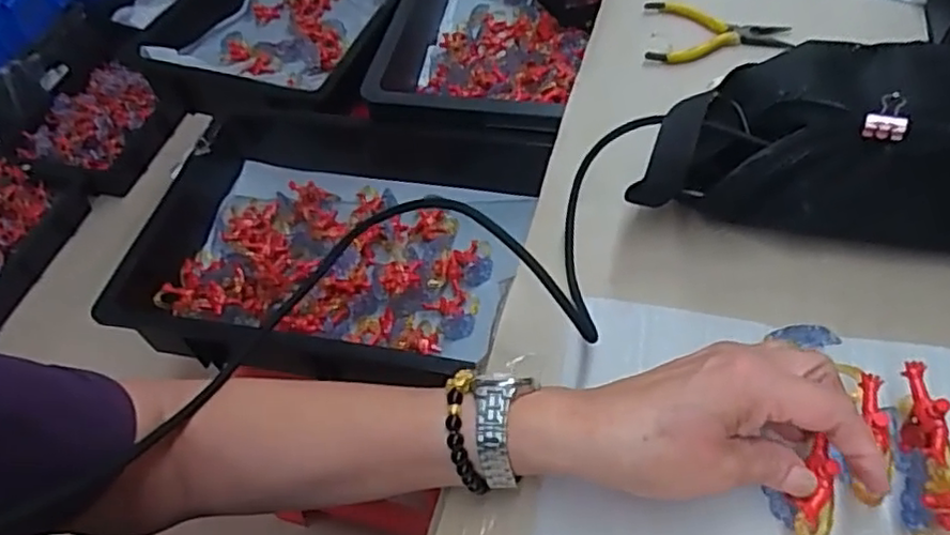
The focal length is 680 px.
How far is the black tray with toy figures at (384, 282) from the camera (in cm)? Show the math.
Opposite edges: (144, 227), (521, 264)
Actual size ≈ 41.9 cm
Apparent size = sqrt((521 - 144)^2 + (264 - 227)^2) = 379 px
Depth = focal length * actual size / apparent size = 680 * 41.9 / 379 = 75.2 cm
